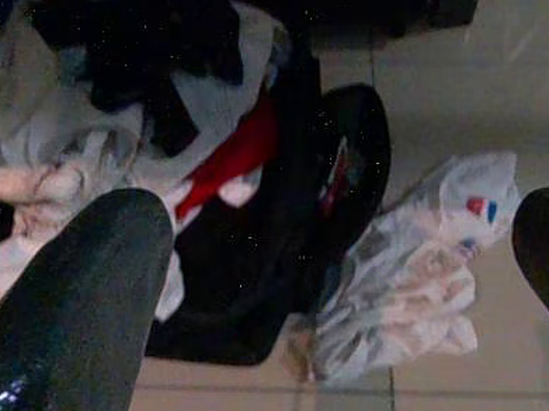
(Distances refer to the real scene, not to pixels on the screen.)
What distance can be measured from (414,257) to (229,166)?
262mm

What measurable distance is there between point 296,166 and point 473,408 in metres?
0.34

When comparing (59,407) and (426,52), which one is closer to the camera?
(59,407)

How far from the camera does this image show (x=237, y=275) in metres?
0.63

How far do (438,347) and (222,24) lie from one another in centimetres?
45.6

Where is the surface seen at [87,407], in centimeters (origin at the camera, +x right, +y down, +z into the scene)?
(-2.2, 2.4, 7.0)

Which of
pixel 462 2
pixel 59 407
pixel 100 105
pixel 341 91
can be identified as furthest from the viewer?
pixel 462 2

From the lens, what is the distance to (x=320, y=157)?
69.1 centimetres

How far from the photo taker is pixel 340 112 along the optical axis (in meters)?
0.72

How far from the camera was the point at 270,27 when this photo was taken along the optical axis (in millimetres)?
683

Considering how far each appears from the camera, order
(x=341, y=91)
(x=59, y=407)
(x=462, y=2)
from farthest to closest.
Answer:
(x=462, y=2) > (x=341, y=91) > (x=59, y=407)

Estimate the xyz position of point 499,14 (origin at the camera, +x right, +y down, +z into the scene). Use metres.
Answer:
(0.409, -0.347, 0.992)

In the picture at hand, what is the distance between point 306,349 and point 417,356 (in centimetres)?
13.4

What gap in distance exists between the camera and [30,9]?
630mm

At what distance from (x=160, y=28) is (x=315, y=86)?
7.90 inches

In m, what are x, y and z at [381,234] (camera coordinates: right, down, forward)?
(0.139, 0.038, 0.738)

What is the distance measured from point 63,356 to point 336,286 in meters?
0.66

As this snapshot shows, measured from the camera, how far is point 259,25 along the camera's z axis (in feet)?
2.23

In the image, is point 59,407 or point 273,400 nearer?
point 59,407

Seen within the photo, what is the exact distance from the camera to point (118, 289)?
79mm

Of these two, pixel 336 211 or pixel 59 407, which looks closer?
pixel 59 407

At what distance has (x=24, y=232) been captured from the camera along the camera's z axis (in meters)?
0.59

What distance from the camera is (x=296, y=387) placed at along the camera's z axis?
69.0 centimetres
